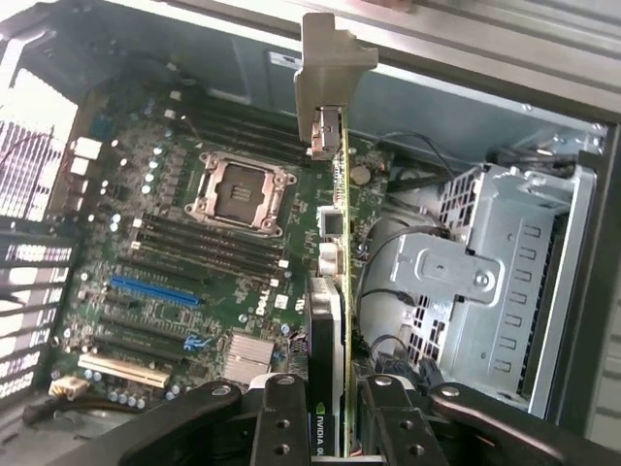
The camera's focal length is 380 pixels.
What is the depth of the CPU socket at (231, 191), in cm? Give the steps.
Real size ≈ 8.3 cm
Endpoints: (200, 183), (279, 204)
Size in the image = √((279 − 200)² + (204 − 183)²) = 82 px
Distance from the camera = focal length × real size / size in the image = 380 × 8.3 / 82 = 38.5 cm
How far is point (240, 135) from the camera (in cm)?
39.5
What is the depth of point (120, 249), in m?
0.384
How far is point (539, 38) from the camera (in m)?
0.427
